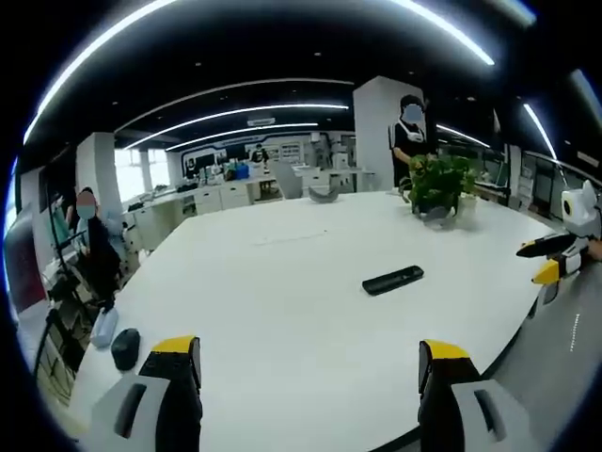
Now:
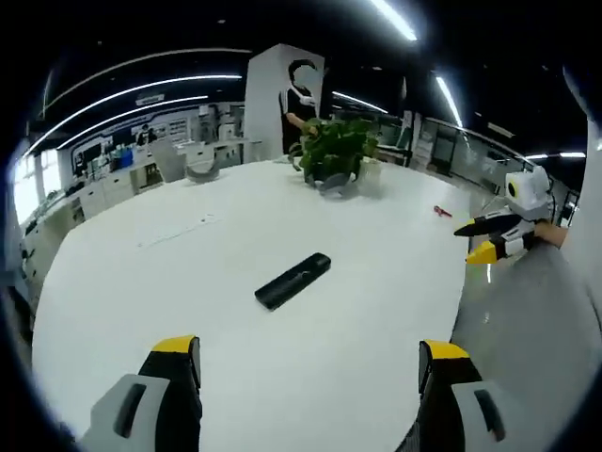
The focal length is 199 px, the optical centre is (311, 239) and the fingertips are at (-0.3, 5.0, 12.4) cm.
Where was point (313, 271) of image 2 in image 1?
[410, 277]
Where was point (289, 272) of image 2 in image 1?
[391, 274]
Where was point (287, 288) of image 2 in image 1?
[388, 284]
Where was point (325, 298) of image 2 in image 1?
[415, 297]
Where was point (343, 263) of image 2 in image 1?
[435, 277]
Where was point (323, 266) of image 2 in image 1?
[417, 275]
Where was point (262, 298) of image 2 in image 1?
[368, 287]
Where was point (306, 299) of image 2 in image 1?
[401, 296]
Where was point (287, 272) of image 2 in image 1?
[389, 274]
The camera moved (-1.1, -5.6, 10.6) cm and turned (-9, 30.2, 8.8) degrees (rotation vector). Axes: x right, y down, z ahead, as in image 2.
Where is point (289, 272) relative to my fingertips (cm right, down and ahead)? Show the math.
In image 1: (391, 274)
Lens distortion: small
Without the rotation = (391, 274) rotated by (9, -30.2, -8.8) degrees = (284, 237)
Disparity in y = 237 - 272 = -35 px
Pixels from centre = 237 - 239 = -2 px
Depth = (focal length · move down - pixels from centre · move ahead) / disparity = (199 · (-5.6) - (-2) · 10.6) / (-35) = (-1114.4 - (-21.2)) / (-35) = -1093.2 / (-35) = 31.2 cm
Right of the camera = (x - centre x) · depth / focal length = (289 - 311) · 31.2 / 199 = -3.4 cm
Down from the camera = (y - centre y) · depth / focal length = (272 - 239) · 31.2 / 199 = 5.2 cm
Offset = (right, down, depth) - fingertips = (-3.4, 5.2, 31.2) - (-0.3, 5.0, 12.4) = (-3.1, 0.2, 18.8) cm
Would closing now pinch that exact spot? no
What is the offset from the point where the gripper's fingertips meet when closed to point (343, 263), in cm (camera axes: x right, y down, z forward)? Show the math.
In image 1: (435, 277)
Lens distortion: too large to triangulate
Depth ≈ 36.8 cm
Right of the camera ≈ 6.1 cm
Down from the camera ≈ 4.4 cm
Offset = (right, down, depth) - fingertips = (6.1, 4.4, 36.8) - (-0.3, 5.0, 12.4) = (6.4, -0.6, 24.4) cm
Would closing now pinch that exact spot? no
